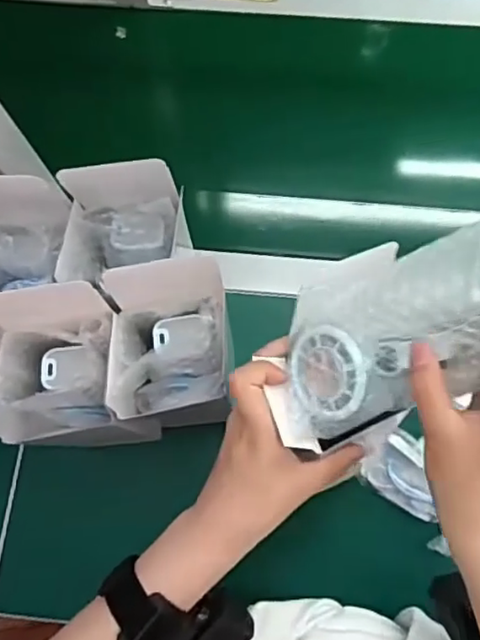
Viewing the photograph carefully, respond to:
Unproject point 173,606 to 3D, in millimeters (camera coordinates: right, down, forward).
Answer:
(-39, 165, 370)

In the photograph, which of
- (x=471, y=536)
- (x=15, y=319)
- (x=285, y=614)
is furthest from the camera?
(x=285, y=614)

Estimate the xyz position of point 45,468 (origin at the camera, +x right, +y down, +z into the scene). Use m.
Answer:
(-0.181, 0.136, 0.580)

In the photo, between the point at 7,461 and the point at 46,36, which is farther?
the point at 46,36

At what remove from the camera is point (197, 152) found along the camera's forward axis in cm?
106.2

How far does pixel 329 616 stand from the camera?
0.430 meters

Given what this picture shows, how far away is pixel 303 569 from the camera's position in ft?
1.795

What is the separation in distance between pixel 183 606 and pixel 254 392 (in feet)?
0.431

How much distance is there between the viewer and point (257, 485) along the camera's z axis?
0.369m

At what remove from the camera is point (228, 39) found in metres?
0.970

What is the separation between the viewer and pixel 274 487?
0.372m

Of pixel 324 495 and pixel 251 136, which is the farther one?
pixel 251 136

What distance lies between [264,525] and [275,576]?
18.8cm

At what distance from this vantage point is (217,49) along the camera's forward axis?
0.968 metres

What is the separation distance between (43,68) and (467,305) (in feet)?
2.379

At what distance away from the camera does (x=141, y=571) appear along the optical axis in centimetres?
37.5

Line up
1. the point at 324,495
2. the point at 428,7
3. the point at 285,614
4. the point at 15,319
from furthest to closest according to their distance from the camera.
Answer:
the point at 428,7, the point at 324,495, the point at 285,614, the point at 15,319

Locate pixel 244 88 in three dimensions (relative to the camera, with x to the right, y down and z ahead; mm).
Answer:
(8, -418, 1033)

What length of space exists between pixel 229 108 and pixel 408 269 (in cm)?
81.8

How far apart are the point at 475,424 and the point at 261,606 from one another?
212 millimetres

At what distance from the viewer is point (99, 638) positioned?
37.4cm

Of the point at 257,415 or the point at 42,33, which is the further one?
the point at 42,33

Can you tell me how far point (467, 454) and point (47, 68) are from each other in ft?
2.448
